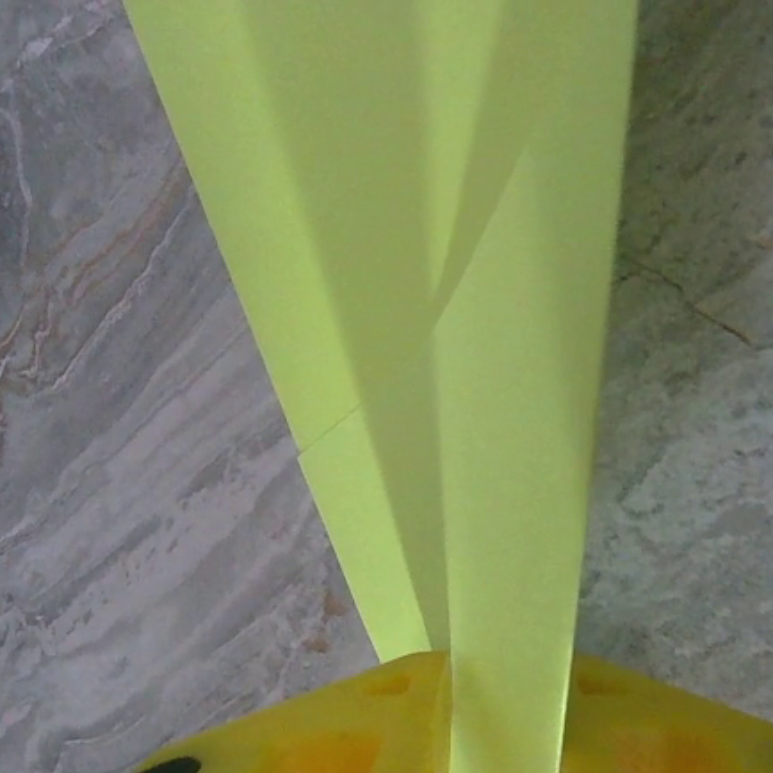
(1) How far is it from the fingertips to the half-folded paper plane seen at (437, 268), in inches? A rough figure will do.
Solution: 2 inches
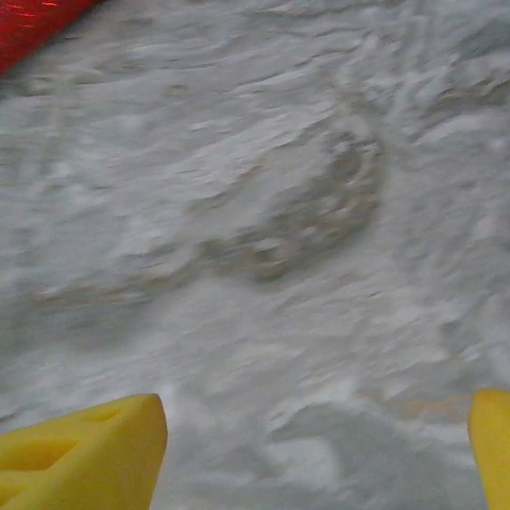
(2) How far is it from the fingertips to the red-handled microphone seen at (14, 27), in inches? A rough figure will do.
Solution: 13 inches
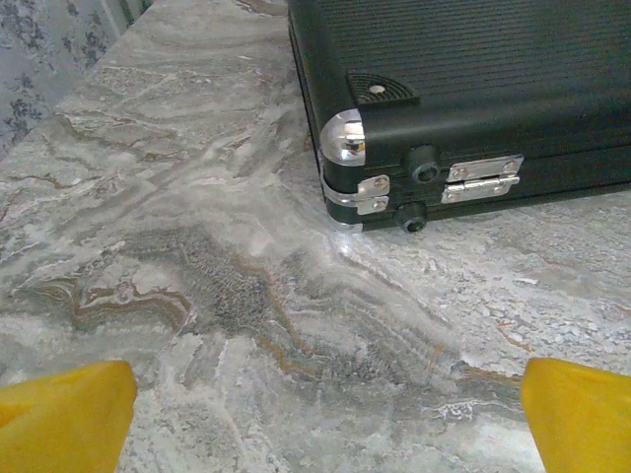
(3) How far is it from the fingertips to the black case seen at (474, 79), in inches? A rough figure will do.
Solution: 5 inches
